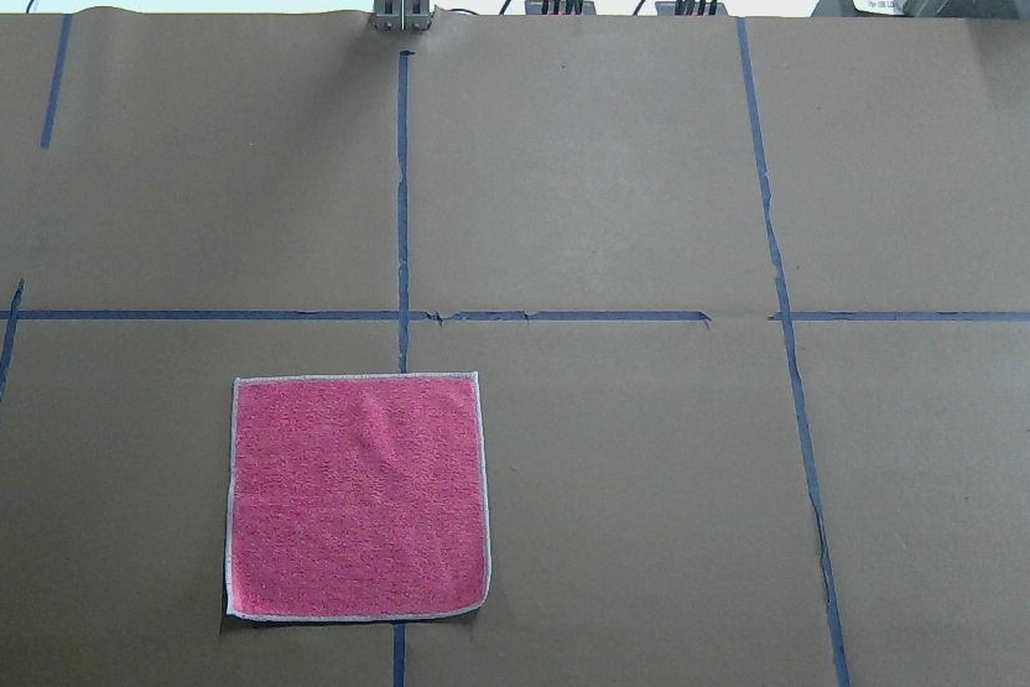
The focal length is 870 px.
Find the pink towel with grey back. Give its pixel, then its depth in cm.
(350, 496), 82.5 cm
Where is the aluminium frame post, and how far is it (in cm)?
(401, 1), 99.2 cm
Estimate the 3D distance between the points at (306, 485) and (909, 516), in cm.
57.6
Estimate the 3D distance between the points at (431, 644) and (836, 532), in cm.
39.8
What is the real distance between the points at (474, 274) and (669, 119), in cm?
30.0
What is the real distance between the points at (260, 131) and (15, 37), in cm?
32.7
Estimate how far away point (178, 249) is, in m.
0.924
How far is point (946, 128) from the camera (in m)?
0.985
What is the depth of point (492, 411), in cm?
86.1
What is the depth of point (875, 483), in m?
0.836
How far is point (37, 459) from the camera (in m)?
0.837
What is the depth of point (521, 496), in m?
0.827
